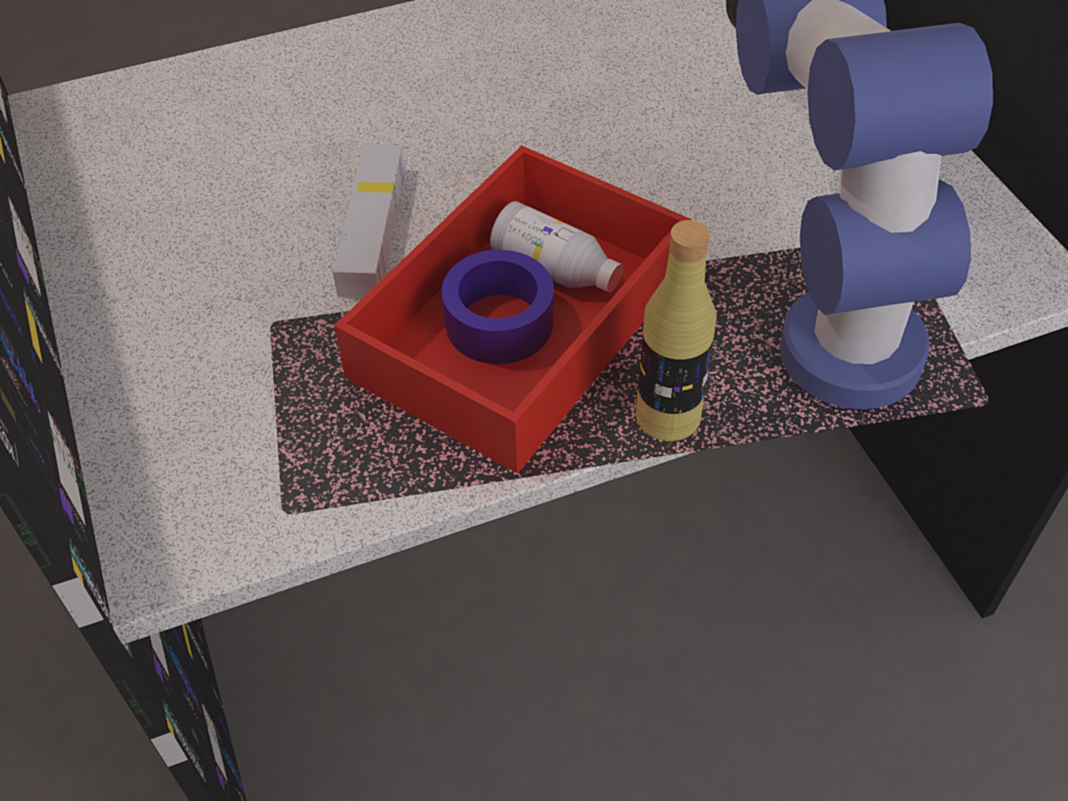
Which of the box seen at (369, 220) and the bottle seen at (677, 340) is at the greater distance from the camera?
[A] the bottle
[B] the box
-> [B]
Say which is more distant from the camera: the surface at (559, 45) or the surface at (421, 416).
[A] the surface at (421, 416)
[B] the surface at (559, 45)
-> [B]
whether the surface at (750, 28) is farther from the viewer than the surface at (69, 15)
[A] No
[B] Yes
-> [A]
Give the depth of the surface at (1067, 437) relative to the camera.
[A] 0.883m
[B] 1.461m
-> [B]
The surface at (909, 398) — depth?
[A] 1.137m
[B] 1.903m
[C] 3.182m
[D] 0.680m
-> [A]
